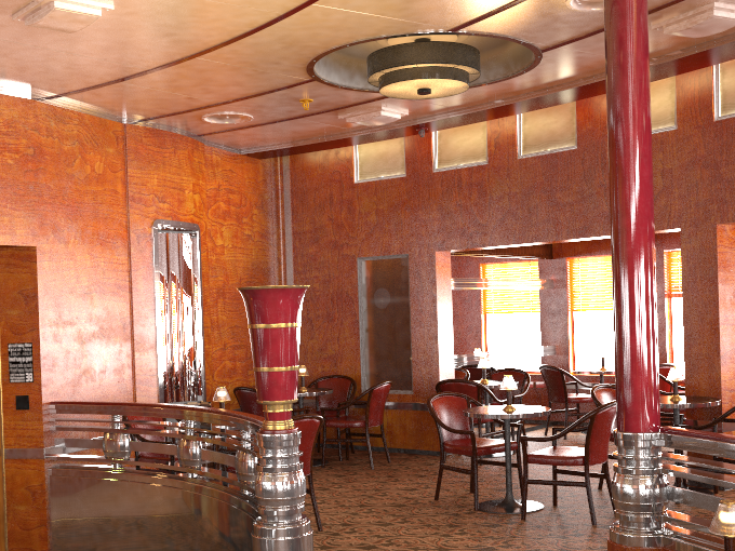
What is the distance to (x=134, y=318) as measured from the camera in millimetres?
8196

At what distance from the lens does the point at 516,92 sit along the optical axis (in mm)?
7851

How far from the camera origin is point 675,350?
1087cm

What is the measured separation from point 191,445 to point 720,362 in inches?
159

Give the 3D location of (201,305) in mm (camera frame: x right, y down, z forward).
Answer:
(-1567, 282, 9025)

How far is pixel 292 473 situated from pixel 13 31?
3109 mm

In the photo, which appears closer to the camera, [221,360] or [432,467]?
[432,467]

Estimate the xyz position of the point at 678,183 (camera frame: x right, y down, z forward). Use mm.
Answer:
(2474, -732, 7713)

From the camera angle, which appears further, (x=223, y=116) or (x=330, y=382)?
(x=330, y=382)

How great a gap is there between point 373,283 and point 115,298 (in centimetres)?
304

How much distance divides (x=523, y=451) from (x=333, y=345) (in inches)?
160

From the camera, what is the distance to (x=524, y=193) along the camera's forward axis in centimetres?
891

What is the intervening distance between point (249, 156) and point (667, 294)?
492 centimetres

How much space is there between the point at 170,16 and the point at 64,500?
370 centimetres

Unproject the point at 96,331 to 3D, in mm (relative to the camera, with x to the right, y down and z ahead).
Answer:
(-2206, 454, 7766)

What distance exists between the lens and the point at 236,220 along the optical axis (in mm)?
9869

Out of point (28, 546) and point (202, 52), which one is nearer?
point (202, 52)

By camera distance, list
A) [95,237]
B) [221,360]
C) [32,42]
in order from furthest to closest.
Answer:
[221,360] > [95,237] > [32,42]

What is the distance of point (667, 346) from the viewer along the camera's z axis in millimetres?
10853

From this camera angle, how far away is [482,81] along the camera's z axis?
7478 mm

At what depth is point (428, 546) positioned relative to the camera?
590 centimetres

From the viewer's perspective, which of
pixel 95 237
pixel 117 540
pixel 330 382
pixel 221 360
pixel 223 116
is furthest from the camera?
pixel 330 382

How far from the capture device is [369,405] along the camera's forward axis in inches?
351
